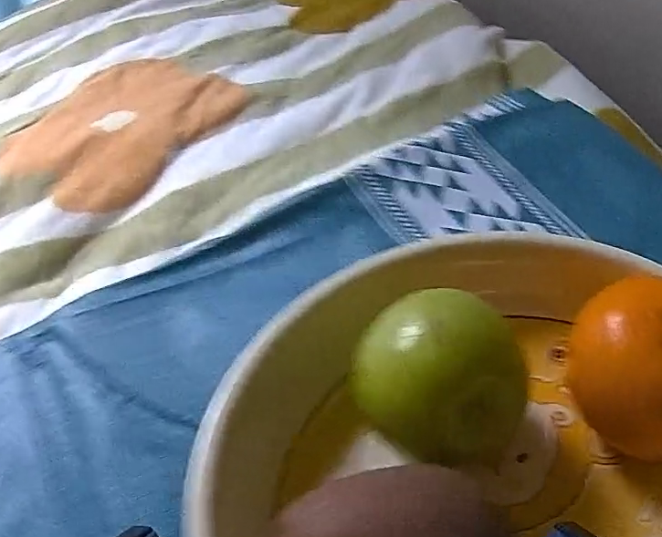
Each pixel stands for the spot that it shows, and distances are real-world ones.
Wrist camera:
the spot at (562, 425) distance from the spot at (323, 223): 140 mm
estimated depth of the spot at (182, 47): 854 mm
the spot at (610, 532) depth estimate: 187 mm
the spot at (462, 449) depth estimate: 187 mm
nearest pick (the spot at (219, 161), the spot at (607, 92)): the spot at (219, 161)
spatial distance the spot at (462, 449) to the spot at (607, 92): 873 mm
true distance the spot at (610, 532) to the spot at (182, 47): 816 mm
